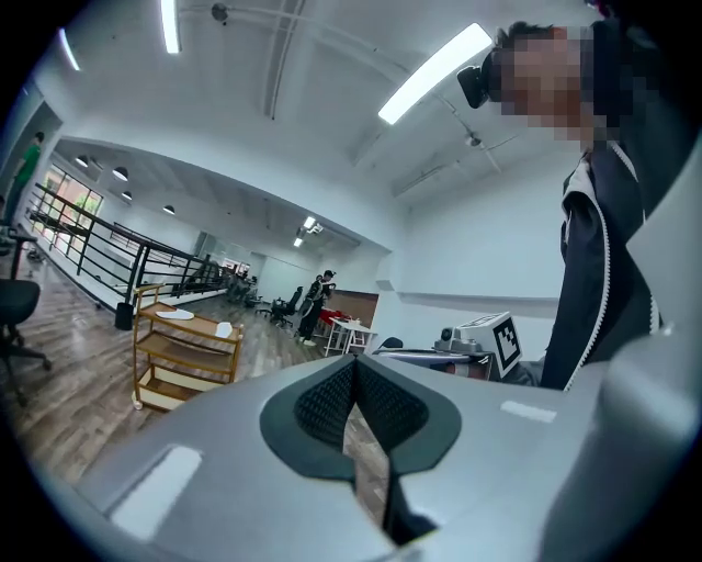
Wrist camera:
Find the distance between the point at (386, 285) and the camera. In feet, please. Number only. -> 9.0
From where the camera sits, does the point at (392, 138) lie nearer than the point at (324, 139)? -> yes
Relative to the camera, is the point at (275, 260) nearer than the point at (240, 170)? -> no
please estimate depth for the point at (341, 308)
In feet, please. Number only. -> 14.3
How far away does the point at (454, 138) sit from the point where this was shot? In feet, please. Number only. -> 5.1
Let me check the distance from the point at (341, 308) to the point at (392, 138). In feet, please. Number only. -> 12.6
